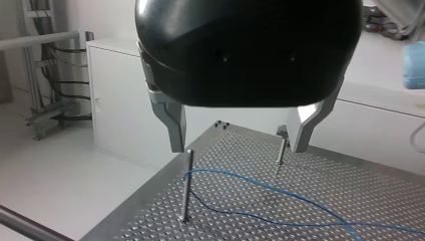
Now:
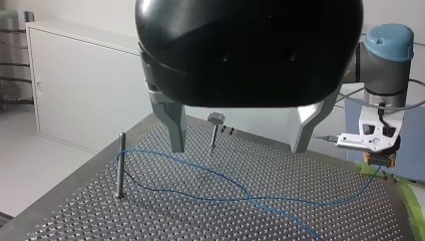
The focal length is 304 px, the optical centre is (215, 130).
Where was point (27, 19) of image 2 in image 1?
[87, 38]
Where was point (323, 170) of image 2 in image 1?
[415, 192]
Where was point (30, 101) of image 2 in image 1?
[89, 117]
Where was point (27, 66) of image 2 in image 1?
[87, 84]
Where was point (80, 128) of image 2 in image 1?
[135, 142]
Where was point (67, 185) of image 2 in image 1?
[129, 206]
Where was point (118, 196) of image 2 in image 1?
[183, 219]
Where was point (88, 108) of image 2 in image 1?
[143, 123]
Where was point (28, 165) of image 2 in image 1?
[87, 179]
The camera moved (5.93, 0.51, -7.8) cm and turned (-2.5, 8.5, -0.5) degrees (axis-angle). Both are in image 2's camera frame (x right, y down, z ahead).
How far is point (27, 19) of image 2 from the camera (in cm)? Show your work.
In image 1: (87, 38)
Lens distortion: small
With the camera's turn undone = (87, 38) rotated by (2.5, -8.5, 0.5) degrees = (28, 14)
Parallax in y = 14 - 19 = -5 px, too small to triangulate
Depth ≈ 191.1 cm
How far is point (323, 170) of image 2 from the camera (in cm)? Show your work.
In image 1: (415, 192)
Lens distortion: small
With the camera's turn undone = (415, 192) rotated by (2.5, -8.5, 0.5) degrees = (354, 175)
Parallax in x = 354 - 323 = 31 px
Pixels from centre = 354 - 215 = 139 px
Depth = (focal length · move right - pixels from centre · move ahead) / parallax = (304 · 5.93 - 139 · (-7.8)) / 31 = (1802.72 - (-1084.2)) / 31 = 2886.92 / 31 = 93.1 cm
